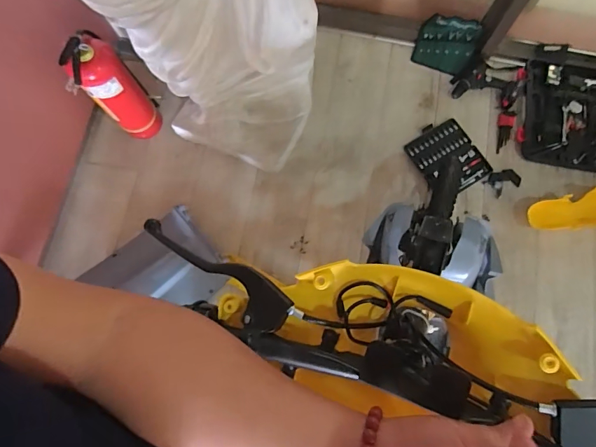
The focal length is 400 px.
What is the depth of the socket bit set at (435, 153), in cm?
143.6
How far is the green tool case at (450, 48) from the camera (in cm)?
148.3
